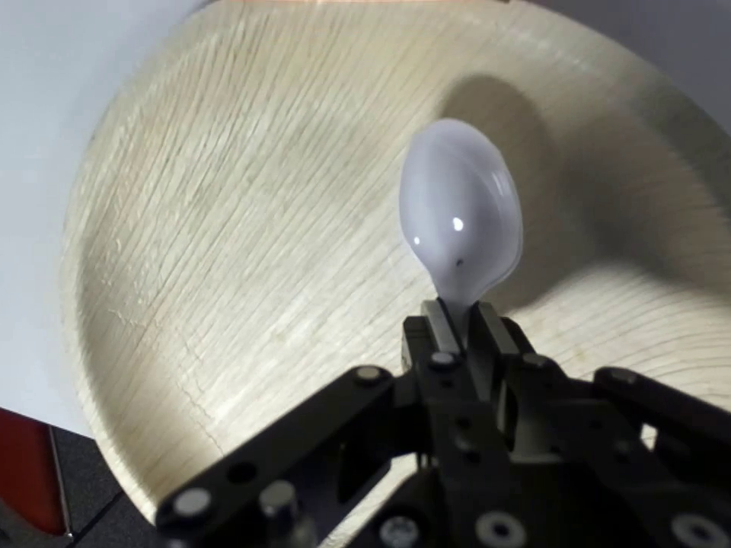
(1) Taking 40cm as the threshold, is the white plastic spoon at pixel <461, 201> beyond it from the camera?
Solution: No
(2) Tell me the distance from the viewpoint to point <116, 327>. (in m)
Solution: From where the picture was taken, point <116, 327> is about 0.220m away.
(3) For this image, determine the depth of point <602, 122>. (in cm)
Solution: The distance between the lens and point <602, 122> is 14.5cm.
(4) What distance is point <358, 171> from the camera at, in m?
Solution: Along the camera's viewing axis, point <358, 171> is 0.175m out.
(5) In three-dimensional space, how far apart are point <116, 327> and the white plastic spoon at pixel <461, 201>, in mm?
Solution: A straight line from point <116, 327> to the white plastic spoon at pixel <461, 201> would be 154mm long.
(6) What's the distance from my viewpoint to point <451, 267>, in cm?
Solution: Point <451, 267> sits 16.7cm from the camera.
